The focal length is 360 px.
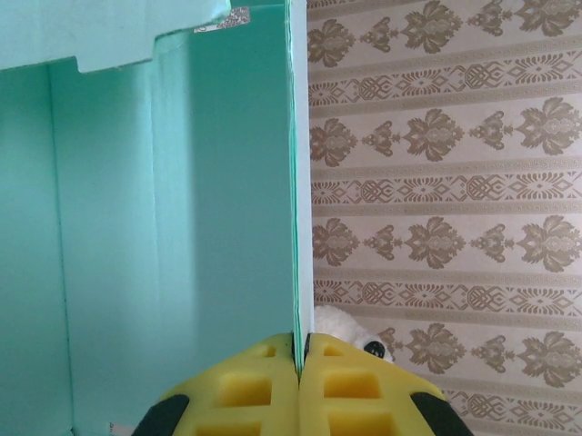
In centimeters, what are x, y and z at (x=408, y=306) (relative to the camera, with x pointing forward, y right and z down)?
(48.0, 15.6, 12.0)

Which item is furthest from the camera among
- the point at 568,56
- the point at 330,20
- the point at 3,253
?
the point at 330,20

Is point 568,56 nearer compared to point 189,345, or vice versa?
point 189,345

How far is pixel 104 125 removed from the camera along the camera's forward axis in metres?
0.129

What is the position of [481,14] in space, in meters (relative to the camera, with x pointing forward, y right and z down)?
(0.443, 0.237, -0.256)

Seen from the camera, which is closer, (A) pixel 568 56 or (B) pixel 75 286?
(B) pixel 75 286

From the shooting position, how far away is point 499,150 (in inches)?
17.39

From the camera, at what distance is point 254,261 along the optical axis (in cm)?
12.7

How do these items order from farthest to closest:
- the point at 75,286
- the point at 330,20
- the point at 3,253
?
1. the point at 330,20
2. the point at 75,286
3. the point at 3,253

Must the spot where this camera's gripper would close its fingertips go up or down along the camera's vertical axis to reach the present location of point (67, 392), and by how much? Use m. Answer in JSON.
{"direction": "down", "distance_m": 0.033}

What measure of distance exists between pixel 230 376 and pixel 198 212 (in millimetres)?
71

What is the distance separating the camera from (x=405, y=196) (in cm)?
47.7

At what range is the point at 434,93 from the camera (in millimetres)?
463

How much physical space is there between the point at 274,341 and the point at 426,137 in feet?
1.456

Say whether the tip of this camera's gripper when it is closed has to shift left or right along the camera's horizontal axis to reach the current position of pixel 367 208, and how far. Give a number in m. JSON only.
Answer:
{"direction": "right", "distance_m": 0.102}

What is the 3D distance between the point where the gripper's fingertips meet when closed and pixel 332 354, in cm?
1.7

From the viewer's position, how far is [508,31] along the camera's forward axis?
435mm

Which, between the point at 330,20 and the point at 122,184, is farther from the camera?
the point at 330,20

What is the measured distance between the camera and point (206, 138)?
0.126 m

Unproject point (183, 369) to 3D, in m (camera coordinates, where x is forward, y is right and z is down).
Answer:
(0.134, -0.042, 0.058)

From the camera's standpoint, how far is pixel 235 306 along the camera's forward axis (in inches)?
5.10

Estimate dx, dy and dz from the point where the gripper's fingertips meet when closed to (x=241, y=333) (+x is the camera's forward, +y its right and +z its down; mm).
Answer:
(36, -20, 7)

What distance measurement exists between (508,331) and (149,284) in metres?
0.465

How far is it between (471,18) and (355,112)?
0.600ft

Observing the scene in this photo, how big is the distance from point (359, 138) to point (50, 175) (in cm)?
41.7

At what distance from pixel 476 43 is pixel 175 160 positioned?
1.530 ft

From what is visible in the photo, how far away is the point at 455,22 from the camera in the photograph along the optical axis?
0.453 m
